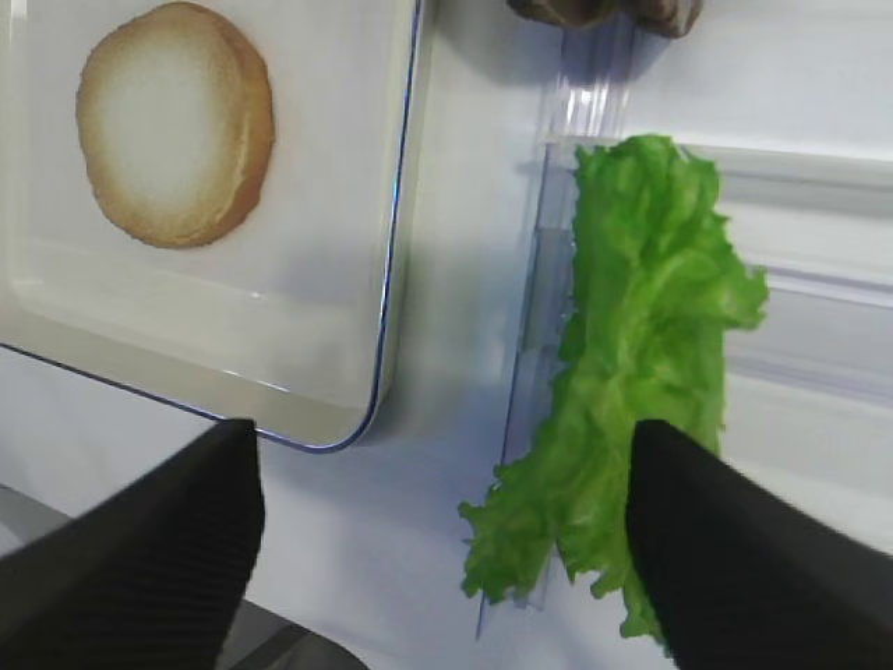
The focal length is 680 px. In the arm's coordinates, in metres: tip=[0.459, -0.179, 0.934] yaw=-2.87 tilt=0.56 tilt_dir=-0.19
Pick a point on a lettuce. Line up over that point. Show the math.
Lettuce: pixel (648, 363)
Spot straight below the gripper: (620, 348)
Offset right in the image ≈ 0.025 m
Offset up in the image ≈ 0.012 m (measured in the arm's xy plane; from this camera angle, the point appears below the landing spot)
Image right, in the arm's axes = (cos(yaw), sin(yaw)) = (cos(-2.87), sin(-2.87)) = (-0.963, -0.268)
Image up, in the arm's axes = (-sin(yaw), cos(yaw)) = (0.268, -0.963)
Move = offset right · image right + offset up · image up = 0.025 · (-0.963, -0.268) + 0.012 · (0.268, -0.963) = (-0.021, -0.018) m
New position = tip + move = (0.459, -0.179) + (-0.021, -0.018) = (0.438, -0.197) m
Length of the move = √((-0.021)² + (-0.018)²) = 0.028 m
Lined up already (within 0.02 m)? 0.028 ≥ 0.02, so no
